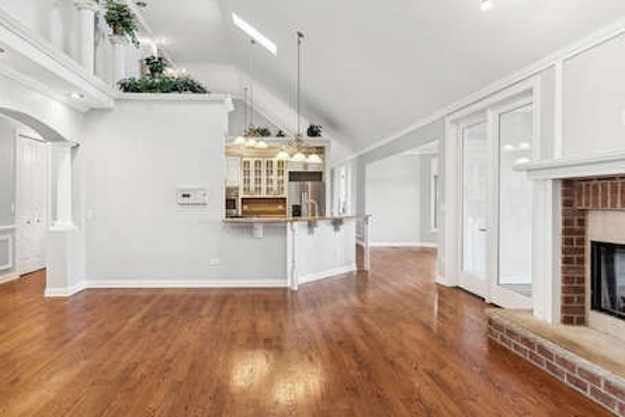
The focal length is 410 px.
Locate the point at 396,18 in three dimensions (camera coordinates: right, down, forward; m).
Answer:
(0.88, -2.02, 4.38)

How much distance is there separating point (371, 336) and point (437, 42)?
10.2 ft

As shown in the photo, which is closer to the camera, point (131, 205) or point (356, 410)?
point (356, 410)

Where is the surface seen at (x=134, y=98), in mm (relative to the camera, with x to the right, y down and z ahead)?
(-2556, -1565, 5554)

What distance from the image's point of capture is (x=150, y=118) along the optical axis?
222 inches

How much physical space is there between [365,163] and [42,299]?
725 centimetres

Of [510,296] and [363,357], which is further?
[510,296]

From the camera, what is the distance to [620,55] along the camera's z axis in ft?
10.2

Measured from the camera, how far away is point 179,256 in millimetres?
5749

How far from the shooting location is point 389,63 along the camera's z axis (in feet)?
17.6

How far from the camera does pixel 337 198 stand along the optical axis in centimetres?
1322

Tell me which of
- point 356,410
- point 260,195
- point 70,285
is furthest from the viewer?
point 260,195

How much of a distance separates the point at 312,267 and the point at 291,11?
3.68 meters

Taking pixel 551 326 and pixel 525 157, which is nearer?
pixel 551 326

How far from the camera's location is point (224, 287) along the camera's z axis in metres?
5.78

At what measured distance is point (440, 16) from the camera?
4.02 m

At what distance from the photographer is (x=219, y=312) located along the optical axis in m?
4.52

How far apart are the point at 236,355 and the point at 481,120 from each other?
413 centimetres

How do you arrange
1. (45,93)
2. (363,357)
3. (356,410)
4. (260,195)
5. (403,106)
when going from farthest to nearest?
(260,195), (403,106), (45,93), (363,357), (356,410)

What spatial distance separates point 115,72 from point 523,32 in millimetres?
5271

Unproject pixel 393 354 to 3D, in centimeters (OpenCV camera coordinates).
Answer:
(64, 118, 337)

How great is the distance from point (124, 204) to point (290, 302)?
2791 millimetres

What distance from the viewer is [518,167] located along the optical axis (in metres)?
3.77
